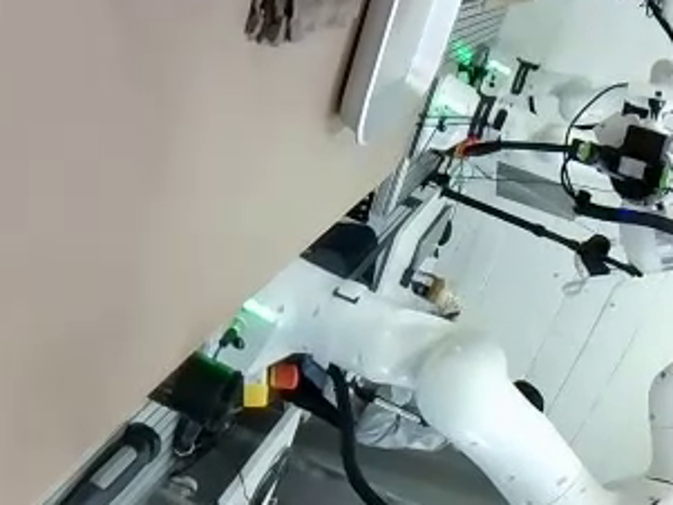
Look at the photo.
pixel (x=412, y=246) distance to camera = 256.1 centimeters
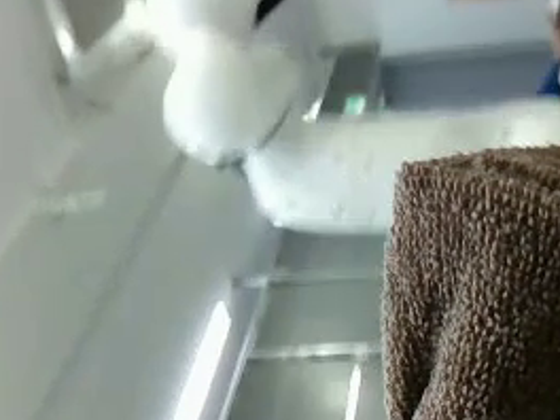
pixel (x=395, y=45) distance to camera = 532.1 centimeters
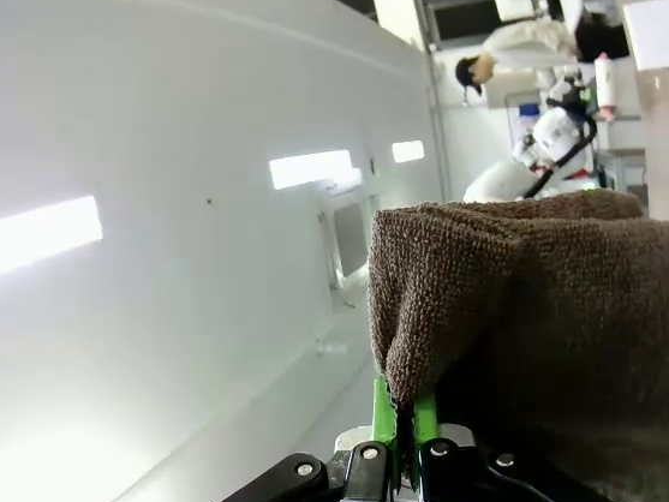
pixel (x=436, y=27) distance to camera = 524.7 centimeters
